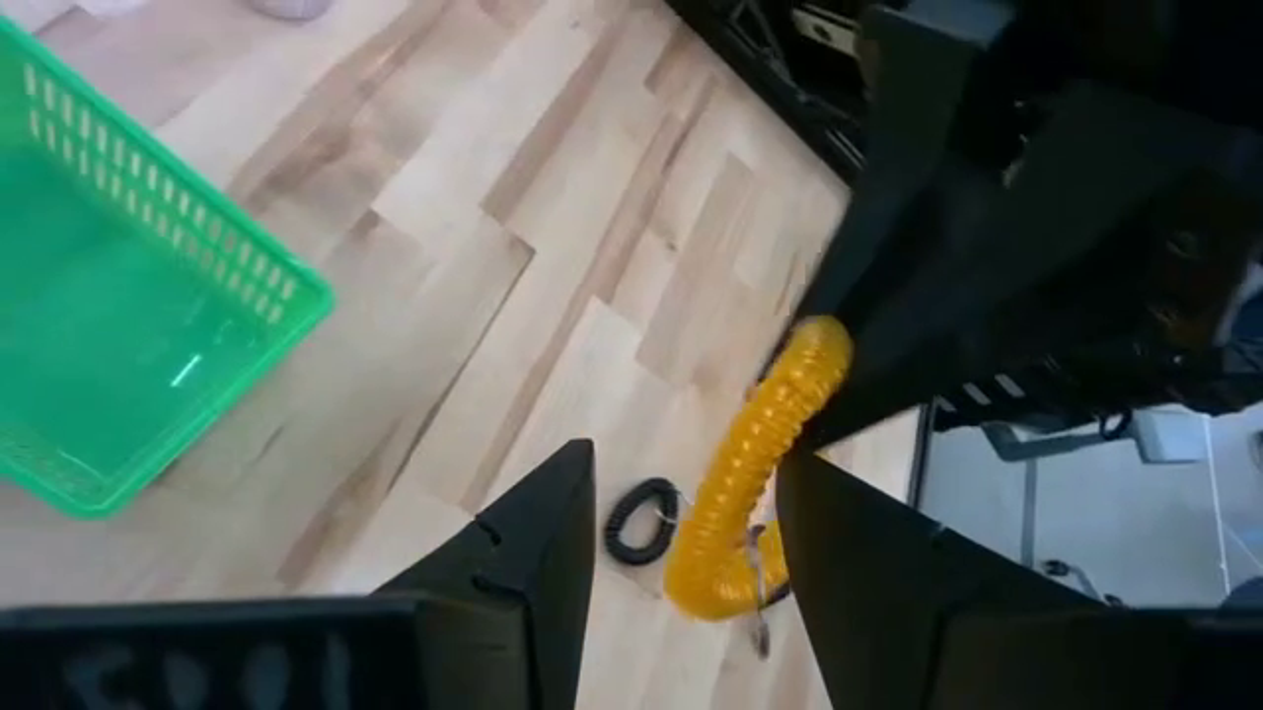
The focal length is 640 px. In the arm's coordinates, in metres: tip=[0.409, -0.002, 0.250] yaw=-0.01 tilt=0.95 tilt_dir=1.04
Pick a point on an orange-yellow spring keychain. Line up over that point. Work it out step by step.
Orange-yellow spring keychain: pixel (760, 464)
Going straight down, the gripper lands at: (359, 584)
Gap right in the image ≈ 0.017 m
Gap up in the image ≈ 0.004 m
Image right, in the arm's axes = (cos(yaw), sin(yaw)) = (cos(-0.01), sin(-0.01)) = (1.000, -0.010)
Image up, in the arm's axes = (-sin(yaw), cos(yaw)) = (0.010, 1.000)
Move = gap right × image right + gap up × image up = 0.017 × (1.000, -0.010) + 0.004 × (0.010, 1.000) = (0.017, 0.004) m
Goal = tip + move = (0.409, -0.002) + (0.017, 0.004) = (0.426, 0.002) m
Length of the move = √(0.017² + 0.004²) = 0.017 m
Lined up to begin with (within 0.02 m)? 0.017 < 0.02, so yes
